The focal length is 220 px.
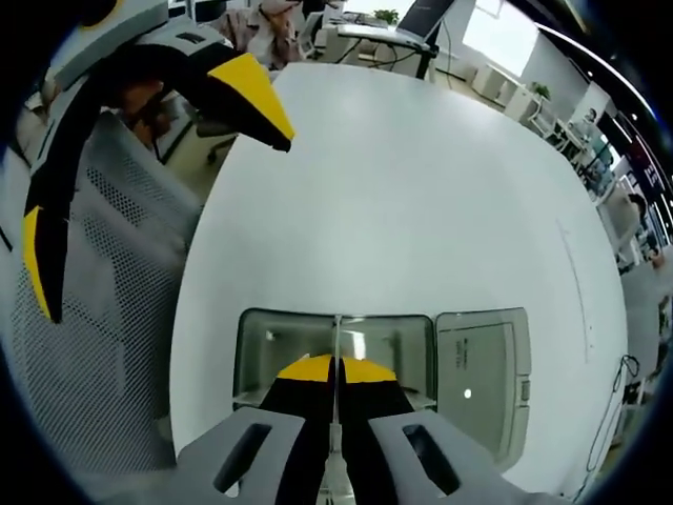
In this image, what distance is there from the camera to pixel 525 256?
0.214 m

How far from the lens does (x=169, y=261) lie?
6.75 inches

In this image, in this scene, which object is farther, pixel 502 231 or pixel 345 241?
pixel 502 231

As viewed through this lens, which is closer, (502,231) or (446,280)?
(446,280)

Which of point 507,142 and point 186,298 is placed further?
point 507,142

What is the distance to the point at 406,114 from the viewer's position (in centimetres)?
31.7

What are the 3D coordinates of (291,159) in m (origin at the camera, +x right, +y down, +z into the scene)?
(-0.052, -0.112, 0.234)

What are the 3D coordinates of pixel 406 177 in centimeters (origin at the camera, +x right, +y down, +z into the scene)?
(8.1, -9.3, 23.9)

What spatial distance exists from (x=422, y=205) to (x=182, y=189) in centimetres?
25.1

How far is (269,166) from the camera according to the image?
227mm

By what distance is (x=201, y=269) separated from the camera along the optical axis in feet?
0.556

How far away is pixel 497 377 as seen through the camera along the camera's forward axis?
0.412ft

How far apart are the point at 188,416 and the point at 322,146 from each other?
313mm

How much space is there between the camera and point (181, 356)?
0.136 m

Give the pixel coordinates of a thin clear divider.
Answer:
(337, 335)

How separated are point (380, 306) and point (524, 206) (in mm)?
305

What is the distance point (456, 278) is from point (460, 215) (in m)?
0.081

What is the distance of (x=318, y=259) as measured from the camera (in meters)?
0.184
